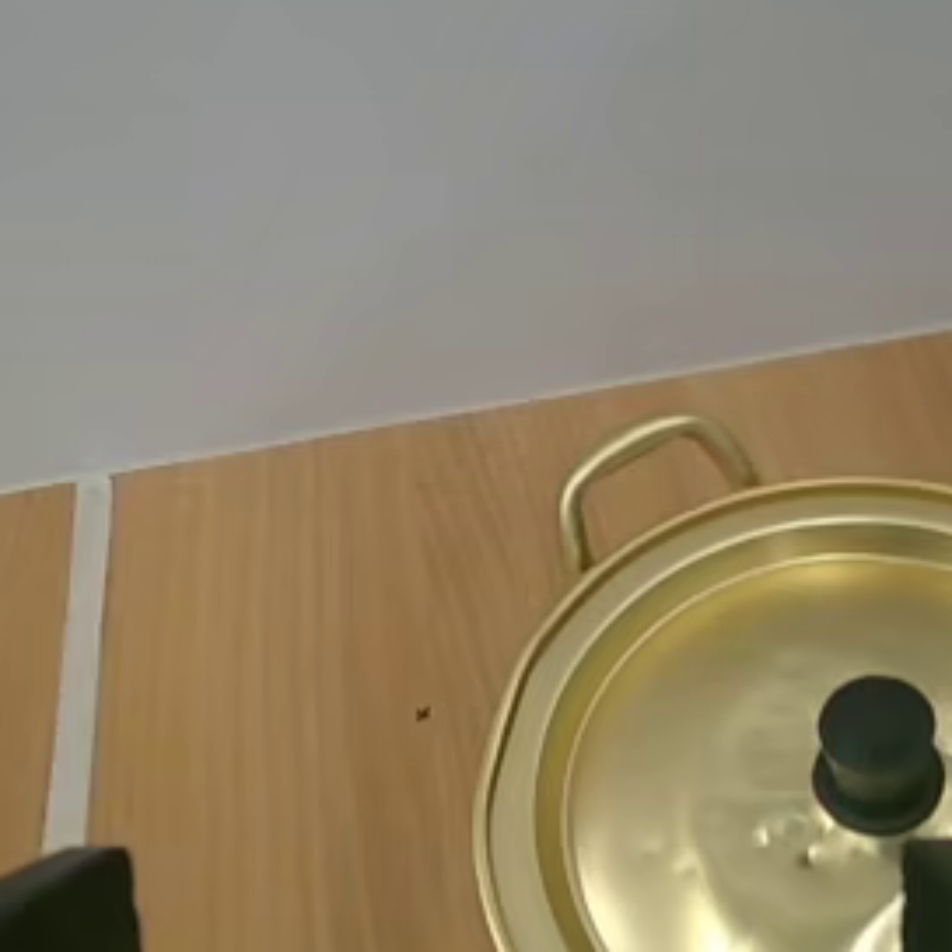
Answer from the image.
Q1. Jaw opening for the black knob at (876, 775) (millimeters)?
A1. Around 25mm, I'd say.

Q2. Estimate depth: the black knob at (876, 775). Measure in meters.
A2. The camera is 0.274m from the black knob at (876, 775).

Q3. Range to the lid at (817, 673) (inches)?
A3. It's 12.6in away.

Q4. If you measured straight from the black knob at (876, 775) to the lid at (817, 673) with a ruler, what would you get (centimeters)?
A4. Close to 4.9cm.

